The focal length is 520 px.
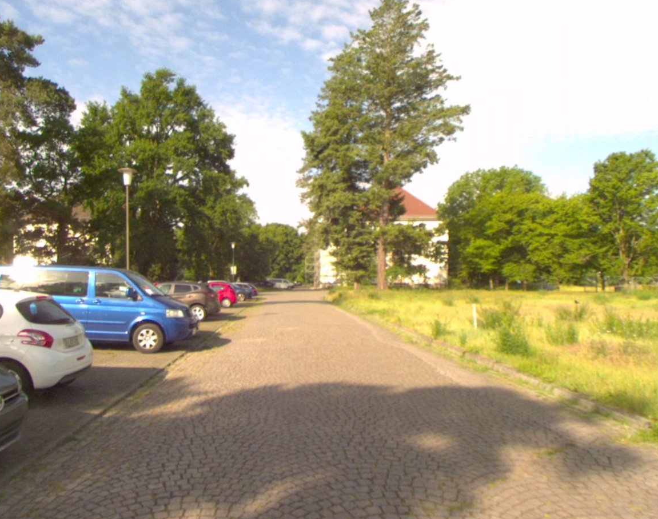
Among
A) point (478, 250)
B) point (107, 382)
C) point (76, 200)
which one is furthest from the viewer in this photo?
point (478, 250)

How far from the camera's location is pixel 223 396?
7432 millimetres

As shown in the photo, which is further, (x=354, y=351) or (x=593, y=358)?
(x=354, y=351)

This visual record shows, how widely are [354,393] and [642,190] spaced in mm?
41372

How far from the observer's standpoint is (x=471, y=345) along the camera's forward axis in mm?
12457

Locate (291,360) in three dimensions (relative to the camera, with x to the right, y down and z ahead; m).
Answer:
(-0.79, 2.10, 10.68)

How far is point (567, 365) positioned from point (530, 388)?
5.56ft

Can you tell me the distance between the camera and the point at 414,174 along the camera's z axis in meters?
53.0

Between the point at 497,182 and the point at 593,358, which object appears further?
the point at 497,182

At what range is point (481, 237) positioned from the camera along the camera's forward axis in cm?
6064

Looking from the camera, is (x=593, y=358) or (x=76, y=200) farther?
(x=76, y=200)

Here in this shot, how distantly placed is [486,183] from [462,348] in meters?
66.9

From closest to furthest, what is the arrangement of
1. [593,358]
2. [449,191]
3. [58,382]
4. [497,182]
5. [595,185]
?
[58,382] → [593,358] → [595,185] → [497,182] → [449,191]

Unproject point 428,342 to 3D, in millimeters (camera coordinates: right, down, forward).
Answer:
(2518, 2163, 13634)

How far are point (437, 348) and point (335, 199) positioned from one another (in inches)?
1537

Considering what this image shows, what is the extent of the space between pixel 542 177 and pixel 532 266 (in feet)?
81.6

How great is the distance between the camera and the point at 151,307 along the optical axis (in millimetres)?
11240

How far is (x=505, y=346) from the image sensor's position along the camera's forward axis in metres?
9.75

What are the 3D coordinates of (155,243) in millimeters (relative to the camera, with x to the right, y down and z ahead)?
(-19523, -1755, 56818)

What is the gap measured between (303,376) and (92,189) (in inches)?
1931

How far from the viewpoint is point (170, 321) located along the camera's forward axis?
11362 millimetres

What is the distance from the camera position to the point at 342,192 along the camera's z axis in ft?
172

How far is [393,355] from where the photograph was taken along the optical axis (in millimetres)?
11968
